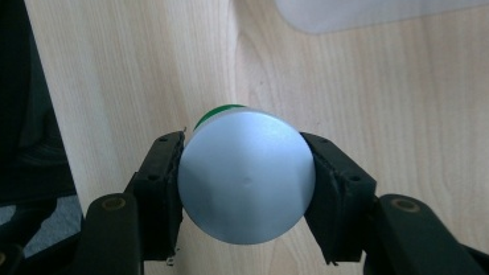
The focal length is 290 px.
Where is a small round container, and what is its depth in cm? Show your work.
Pixel: (246, 176)
Edges: (185, 147), (306, 208)
Size in the image = √((306 − 185)² + (208 − 147)²) = 136 px
Real size ≈ 4.0 cm
Depth = focal length × real size ÷ size in the image = 290 × 4.0 ÷ 136 = 8.5 cm
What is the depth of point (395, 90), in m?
0.199
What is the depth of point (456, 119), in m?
0.203
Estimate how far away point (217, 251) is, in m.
0.210
